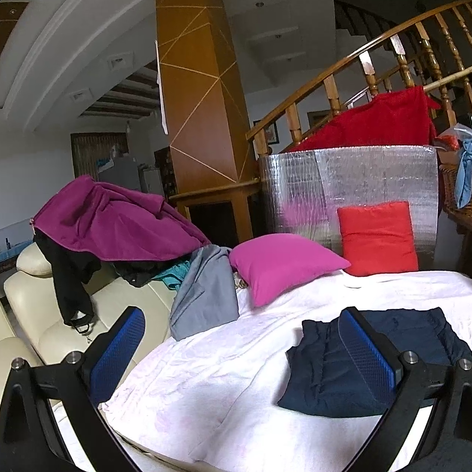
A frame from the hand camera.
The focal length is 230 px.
Take the navy garment at pixel (x=326, y=385) as the reference point: in the frame, is the pink garment at pixel (x=114, y=223) up or down from it?
up

The navy garment at pixel (x=326, y=385) is the destination. Which way should the pink garment at pixel (x=114, y=223) be pushed: left or right?
right

Is the white cloth at pixel (x=201, y=398) closer to the camera or farther from it than the grey garment at pixel (x=205, y=302)?
closer

Regarding the picture, is the pink garment at pixel (x=114, y=223) down or up from the white cloth at pixel (x=201, y=398)?
up

With the pink garment at pixel (x=114, y=223) as the fixed target, is the grey garment at pixel (x=205, y=302) moved down or up in the image?
up

Hey, can you tell me if the grey garment at pixel (x=205, y=302) is narrower than 0.1 meters? Reply YES or NO.
NO

In this image, would the pink garment at pixel (x=114, y=223) be right or left of the white cloth at pixel (x=201, y=398)?
left

